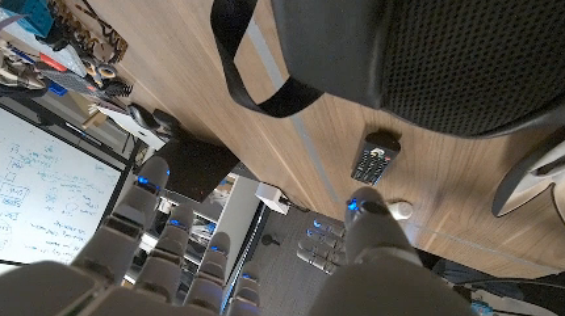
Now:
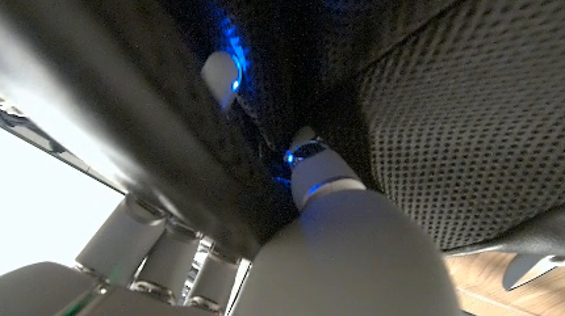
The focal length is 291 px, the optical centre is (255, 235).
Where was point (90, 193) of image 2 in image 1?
[77, 169]
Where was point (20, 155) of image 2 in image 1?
[8, 129]
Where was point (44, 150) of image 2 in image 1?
[32, 123]
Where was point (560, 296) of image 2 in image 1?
[543, 230]
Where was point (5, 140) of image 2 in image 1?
out of view
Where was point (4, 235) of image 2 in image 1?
out of view
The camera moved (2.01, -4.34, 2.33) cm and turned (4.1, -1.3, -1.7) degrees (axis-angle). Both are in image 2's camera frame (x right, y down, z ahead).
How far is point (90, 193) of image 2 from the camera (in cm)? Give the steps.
Match in image 1: (77, 169)
Lens distortion: small
Corrected for the turn = (77, 169) rotated by (-4.1, 1.3, 1.7) degrees = (90, 186)
Shift in y = 186 - 193 = -7 px, too small to triangulate
Depth ≈ 199.7 cm
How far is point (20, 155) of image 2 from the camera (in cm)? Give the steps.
Match in image 1: (8, 129)
Lens distortion: small, but non-square pixels can throw off triangulation
Depth ≈ 161.7 cm
